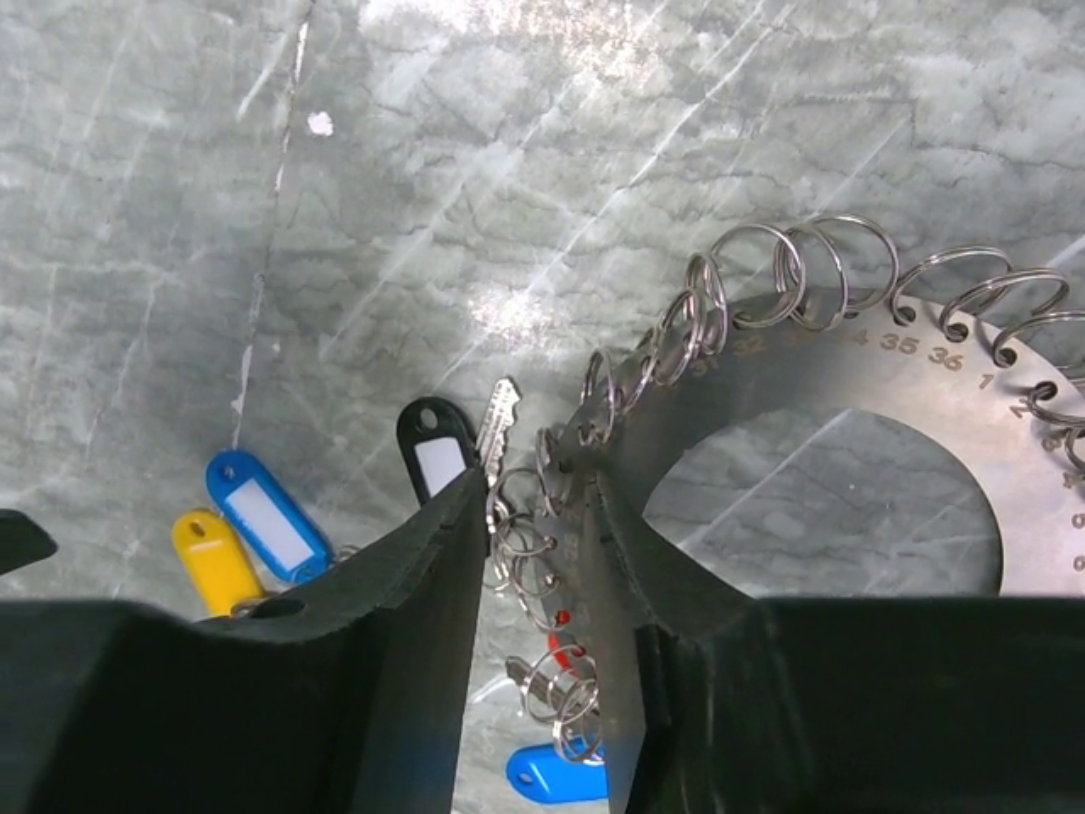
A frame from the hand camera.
Report the point-to-point distance between the yellow-tagged key at (205, 541) and the blue-tagged key at (258, 507). I need it in centimeters.
2.7
Say the depth of the yellow-tagged key at (205, 541). I need it in centimeters.
21.3
how long is the yellow-tagged key at (205, 541)
I need it in centimeters.
3.3
